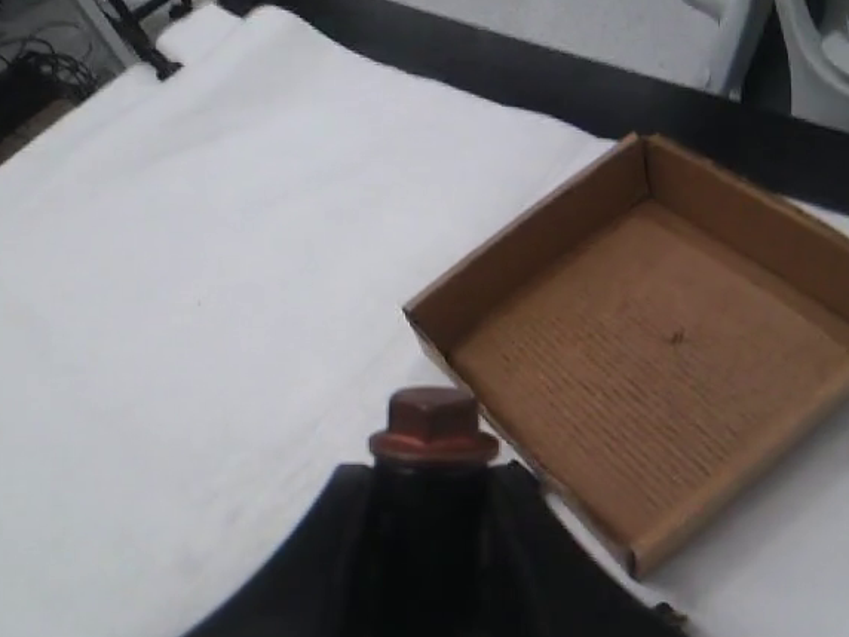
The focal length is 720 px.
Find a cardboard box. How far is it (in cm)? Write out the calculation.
Position in the image: (662, 324)
Edge pixels: (517, 449), (794, 206)
Size in the image = sqrt((794 - 517)**2 + (449 - 206)**2) = 368 px
Actual size ~ 16.2 cm
Depth = focal length * actual size / size in the image = 720 * 16.2 / 368 = 31.7 cm
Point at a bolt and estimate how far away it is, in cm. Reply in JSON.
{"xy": [432, 420], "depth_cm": 10.9}
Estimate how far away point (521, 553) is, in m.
0.088
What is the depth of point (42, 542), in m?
0.370
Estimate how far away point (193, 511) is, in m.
0.356
